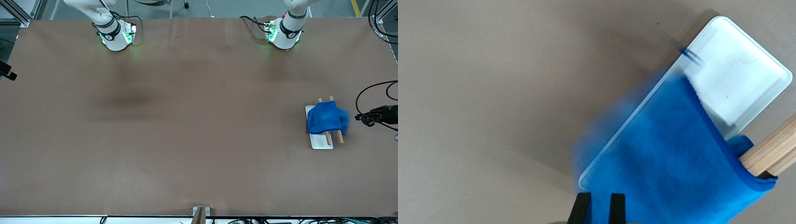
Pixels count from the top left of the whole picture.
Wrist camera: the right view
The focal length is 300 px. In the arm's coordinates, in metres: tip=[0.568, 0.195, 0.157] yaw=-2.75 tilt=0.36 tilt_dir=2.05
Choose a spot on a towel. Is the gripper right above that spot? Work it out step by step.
Towel: pixel (686, 168)
Going straight down, the gripper lands at: (602, 101)
Offset right in the picture ~ 0.063 m
Offset up in the picture ~ -0.010 m
Picture right, in the arm's axes = (cos(yaw), sin(yaw)) = (cos(-2.75), sin(-2.75)) = (-0.924, -0.382)
Picture up, in the arm's axes = (-sin(yaw), cos(yaw)) = (0.382, -0.924)
Move = offset right * picture right + offset up * picture up = 0.063 * (-0.924, -0.382) + (-0.010) * (0.382, -0.924) = (-0.062, -0.015) m
Goal = tip + move = (0.568, 0.195) + (-0.062, -0.015) = (0.506, 0.180) m
Length of the move = sqrt((-0.062)**2 + (-0.015)**2) = 0.064 m
Lined up (within 0.02 m)? 0.064 >= 0.02, so no
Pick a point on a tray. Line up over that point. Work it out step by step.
Tray: pixel (740, 75)
Going straight down, the gripper lands at: (602, 101)
Offset right in the picture ~ 0.140 m
Offset up in the picture ~ 0.027 m
Picture right, in the arm's axes = (cos(yaw), sin(yaw)) = (cos(-2.75), sin(-2.75)) = (-0.924, -0.382)
Picture up, in the arm's axes = (-sin(yaw), cos(yaw)) = (0.382, -0.924)
Move = offset right * picture right + offset up * picture up = 0.140 * (-0.924, -0.382) + 0.027 * (0.382, -0.924) = (-0.119, -0.078) m
Goal = tip + move = (0.568, 0.195) + (-0.119, -0.078) = (0.449, 0.117) m
Length of the move = sqrt((-0.119)**2 + (-0.078)**2) = 0.142 m
Lined up already (within 0.02 m)? 0.142 >= 0.02, so no
